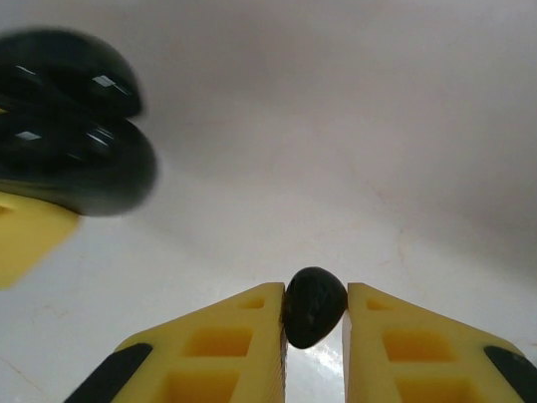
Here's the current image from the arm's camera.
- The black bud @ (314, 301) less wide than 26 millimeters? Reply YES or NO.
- YES.
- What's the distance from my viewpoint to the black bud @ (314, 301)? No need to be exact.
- 8 centimeters.
